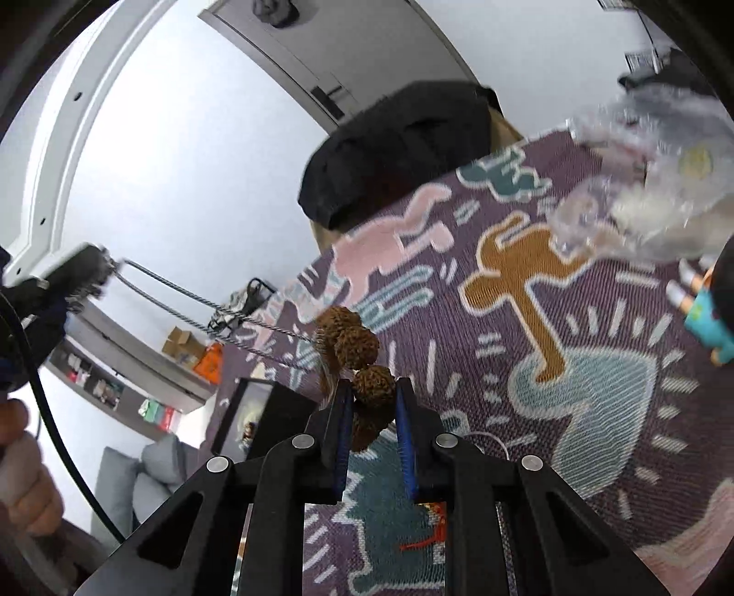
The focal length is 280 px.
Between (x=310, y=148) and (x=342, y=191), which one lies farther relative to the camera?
(x=310, y=148)

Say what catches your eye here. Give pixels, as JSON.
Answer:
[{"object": "silver chain", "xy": [193, 296]}, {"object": "brown bead bracelet", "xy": [362, 367]}]

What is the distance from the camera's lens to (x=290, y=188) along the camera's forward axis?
152.5cm

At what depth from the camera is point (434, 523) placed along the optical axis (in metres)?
0.156

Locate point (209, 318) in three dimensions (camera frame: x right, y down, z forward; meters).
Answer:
(-1.396, 0.026, 2.152)

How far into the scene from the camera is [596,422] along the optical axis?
0.128 m

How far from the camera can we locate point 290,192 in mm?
1545

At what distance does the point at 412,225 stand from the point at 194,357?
2.611 metres

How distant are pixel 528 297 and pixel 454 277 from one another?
8.9 centimetres

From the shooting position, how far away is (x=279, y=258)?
184.3 cm

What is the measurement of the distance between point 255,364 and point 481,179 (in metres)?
0.475

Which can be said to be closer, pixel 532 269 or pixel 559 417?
pixel 559 417

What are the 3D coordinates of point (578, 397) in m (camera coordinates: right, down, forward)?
(0.138, 0.055, 0.146)

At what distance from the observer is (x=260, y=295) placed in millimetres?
1909

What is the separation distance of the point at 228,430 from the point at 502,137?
26.09 inches

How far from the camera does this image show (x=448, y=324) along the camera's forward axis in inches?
10.20

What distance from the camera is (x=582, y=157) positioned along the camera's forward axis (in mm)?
245

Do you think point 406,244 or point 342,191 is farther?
point 342,191
